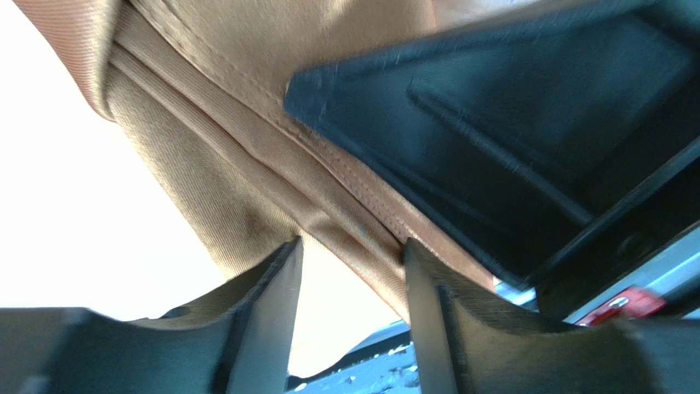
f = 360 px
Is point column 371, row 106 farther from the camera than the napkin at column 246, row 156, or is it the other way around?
the napkin at column 246, row 156

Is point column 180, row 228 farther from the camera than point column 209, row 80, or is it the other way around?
point column 180, row 228

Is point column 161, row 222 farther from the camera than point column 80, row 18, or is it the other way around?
point column 161, row 222

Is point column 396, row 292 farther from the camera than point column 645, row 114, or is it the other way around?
point column 396, row 292

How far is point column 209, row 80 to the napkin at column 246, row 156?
0.025 metres

